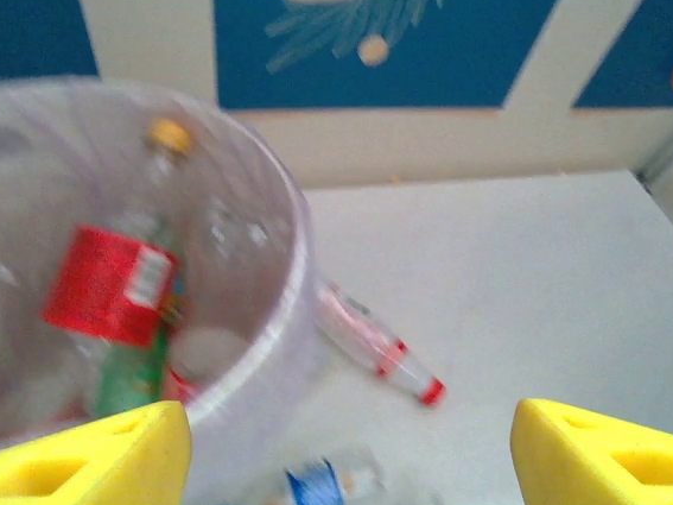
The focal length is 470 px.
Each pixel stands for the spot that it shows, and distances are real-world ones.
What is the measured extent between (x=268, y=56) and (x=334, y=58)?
79 millimetres

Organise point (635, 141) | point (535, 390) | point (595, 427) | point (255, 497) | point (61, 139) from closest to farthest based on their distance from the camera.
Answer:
point (595, 427) → point (61, 139) → point (255, 497) → point (535, 390) → point (635, 141)

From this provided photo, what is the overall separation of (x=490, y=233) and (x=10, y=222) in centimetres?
60.4

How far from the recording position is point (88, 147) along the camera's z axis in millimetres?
352

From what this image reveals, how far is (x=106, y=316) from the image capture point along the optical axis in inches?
11.49

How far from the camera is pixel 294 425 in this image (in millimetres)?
498

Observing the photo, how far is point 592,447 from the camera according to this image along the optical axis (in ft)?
0.225

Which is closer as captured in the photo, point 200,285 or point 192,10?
point 200,285

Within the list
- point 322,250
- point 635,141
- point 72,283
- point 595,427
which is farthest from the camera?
point 635,141

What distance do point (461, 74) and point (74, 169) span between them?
1.599 ft

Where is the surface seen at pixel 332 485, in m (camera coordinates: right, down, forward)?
(-0.003, 0.208, 0.416)

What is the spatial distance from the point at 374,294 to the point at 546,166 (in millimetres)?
442

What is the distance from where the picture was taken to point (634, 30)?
63.0 centimetres

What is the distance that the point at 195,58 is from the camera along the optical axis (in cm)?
51.9

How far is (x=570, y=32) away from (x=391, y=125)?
0.865 feet

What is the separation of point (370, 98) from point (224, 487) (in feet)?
1.610

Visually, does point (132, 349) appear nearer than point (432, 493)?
Yes

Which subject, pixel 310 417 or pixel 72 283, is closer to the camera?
pixel 72 283

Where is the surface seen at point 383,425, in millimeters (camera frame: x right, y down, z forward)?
(52, 191, 513)

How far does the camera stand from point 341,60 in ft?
1.854

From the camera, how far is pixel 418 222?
702 millimetres

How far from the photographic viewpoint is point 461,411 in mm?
537

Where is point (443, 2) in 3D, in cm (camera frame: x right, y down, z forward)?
(12.4, -28.9, 53.4)
